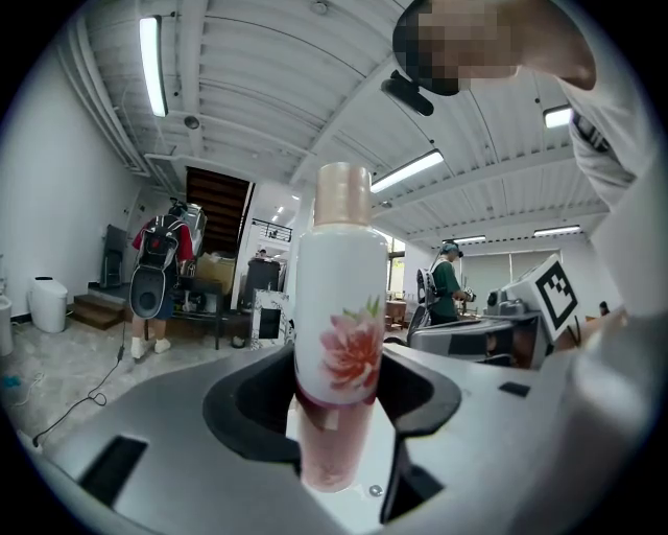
Which is the more distant of the spot at pixel (x=264, y=297) and the spot at pixel (x=225, y=303)?
Answer:
The spot at pixel (x=225, y=303).
Which of these two is further from the camera: the spot at pixel (x=249, y=153), the spot at pixel (x=447, y=196)?
Answer:
The spot at pixel (x=447, y=196).
Distance of the spot at pixel (x=447, y=196) relative to the spot at pixel (x=394, y=166), in cm? No need to be exact. Spell it out.
Answer:
One hundred thirty-five centimetres.
I want to know how far the spot at pixel (x=264, y=297) is from the spot at pixel (x=249, y=153). Report lengths in cm. No need to be exact. Spell it out.
Answer:
Two hundred thirty-six centimetres.
what depth is the spot at pixel (x=246, y=307) at
Report lengths in cm. No need to be exact. Spell it out.
Answer:
Two hundred fifty-eight centimetres.
